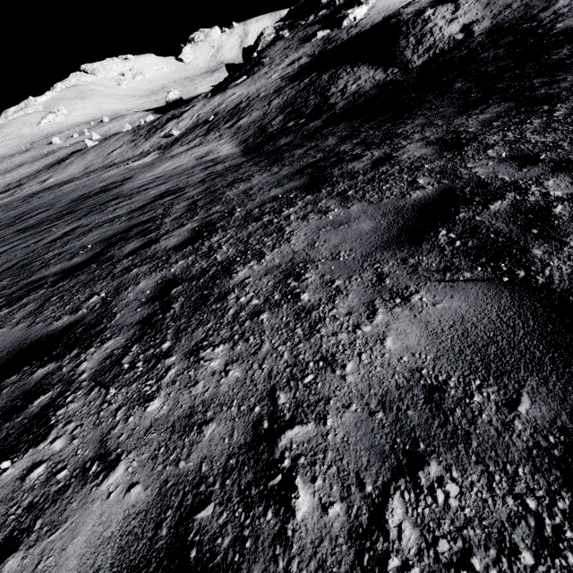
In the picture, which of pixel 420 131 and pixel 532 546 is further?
pixel 420 131

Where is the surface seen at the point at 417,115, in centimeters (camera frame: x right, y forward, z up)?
(339, 741, 444)

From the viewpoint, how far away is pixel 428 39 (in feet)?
54.2

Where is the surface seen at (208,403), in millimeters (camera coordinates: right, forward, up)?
(-445, 1626, -663)

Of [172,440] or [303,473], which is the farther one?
[172,440]

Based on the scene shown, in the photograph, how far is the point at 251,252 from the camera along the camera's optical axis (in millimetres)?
3170

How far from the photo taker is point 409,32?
17.8 metres

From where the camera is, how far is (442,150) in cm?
423

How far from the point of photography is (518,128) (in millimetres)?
4055

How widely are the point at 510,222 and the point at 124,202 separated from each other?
433 inches

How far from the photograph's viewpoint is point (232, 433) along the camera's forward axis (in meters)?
1.43

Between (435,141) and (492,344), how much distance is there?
15.0 ft

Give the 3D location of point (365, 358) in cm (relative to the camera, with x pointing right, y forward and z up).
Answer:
(44, 158, -40)

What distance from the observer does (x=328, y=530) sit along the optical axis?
3.35ft

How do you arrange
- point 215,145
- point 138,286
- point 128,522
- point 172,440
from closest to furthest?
point 128,522 < point 172,440 < point 138,286 < point 215,145

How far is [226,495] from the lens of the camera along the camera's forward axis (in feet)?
3.95

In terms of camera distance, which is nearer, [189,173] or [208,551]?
[208,551]

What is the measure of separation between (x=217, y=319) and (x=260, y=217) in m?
2.24

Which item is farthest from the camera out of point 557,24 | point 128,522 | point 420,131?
point 557,24

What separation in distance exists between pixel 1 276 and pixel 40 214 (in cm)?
998

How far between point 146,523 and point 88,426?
0.82m

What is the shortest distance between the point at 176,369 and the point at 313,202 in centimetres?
288

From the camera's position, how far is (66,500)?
1383 mm
